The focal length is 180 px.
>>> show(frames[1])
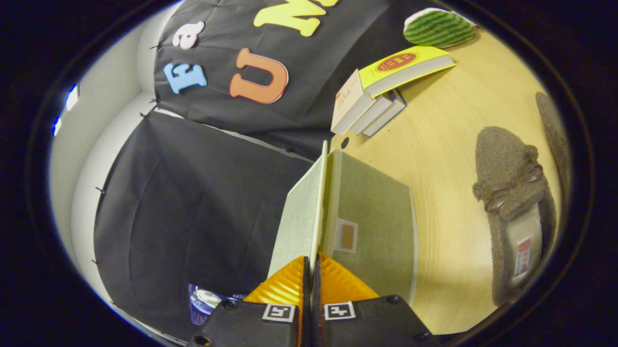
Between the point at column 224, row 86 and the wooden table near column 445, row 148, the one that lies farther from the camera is the point at column 224, row 86.
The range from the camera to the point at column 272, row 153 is 108.0 cm.
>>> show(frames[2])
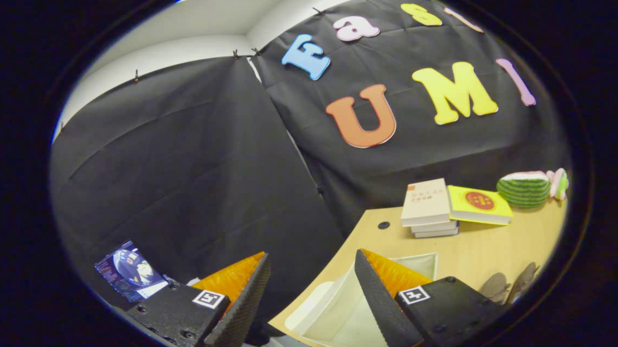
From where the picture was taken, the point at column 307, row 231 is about 99.5 cm away.
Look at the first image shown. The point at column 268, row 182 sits 102.3 cm from the camera.
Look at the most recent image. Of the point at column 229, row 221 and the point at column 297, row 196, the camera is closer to the point at column 229, row 221.
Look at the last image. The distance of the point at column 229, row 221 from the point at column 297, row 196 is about 40.8 cm.
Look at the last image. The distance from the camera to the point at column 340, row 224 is 113.3 cm.
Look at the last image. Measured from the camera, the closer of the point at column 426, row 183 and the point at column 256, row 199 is the point at column 426, row 183.
